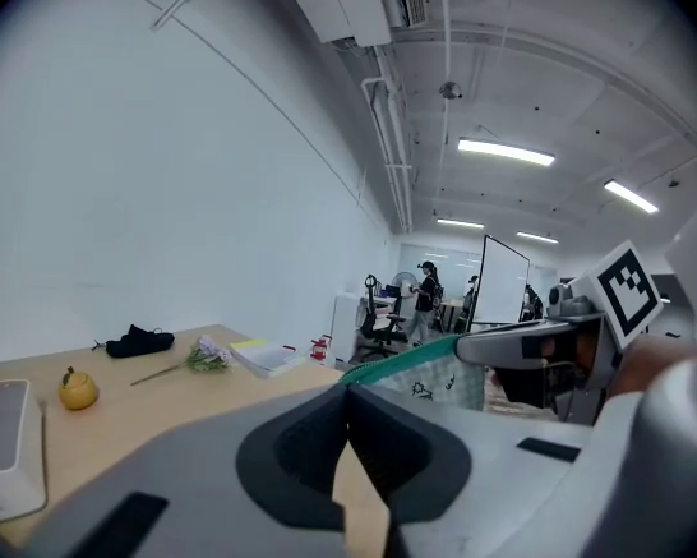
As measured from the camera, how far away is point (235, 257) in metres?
0.96

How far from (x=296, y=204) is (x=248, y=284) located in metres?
0.72

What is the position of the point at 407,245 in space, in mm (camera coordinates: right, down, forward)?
(1604, -907, 5097)

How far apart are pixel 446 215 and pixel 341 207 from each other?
3.81 m

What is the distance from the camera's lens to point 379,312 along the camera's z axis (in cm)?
249.6

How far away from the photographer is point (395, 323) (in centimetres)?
233.1

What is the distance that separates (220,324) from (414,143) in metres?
4.01

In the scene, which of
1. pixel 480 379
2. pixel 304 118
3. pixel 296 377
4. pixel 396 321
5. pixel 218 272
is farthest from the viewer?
pixel 396 321

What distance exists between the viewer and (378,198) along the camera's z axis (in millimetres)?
3653

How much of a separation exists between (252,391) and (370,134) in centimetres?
330.4

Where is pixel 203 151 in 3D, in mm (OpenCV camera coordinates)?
(-653, -596, 669)

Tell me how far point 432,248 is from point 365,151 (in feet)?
10.30

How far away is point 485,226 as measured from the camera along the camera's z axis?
4407mm

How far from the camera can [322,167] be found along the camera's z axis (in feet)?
5.47

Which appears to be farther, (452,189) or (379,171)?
(452,189)

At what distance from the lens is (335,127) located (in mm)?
1752

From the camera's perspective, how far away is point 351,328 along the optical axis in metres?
2.35

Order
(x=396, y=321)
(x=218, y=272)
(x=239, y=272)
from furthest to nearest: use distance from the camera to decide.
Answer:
1. (x=396, y=321)
2. (x=239, y=272)
3. (x=218, y=272)

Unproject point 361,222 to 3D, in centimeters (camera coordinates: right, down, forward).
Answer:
(20.6, -86.0, 289.5)

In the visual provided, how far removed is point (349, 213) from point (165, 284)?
211.9 centimetres

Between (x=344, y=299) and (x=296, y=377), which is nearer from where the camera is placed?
(x=296, y=377)

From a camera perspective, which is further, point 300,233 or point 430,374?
point 300,233

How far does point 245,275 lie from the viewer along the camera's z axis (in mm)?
1049
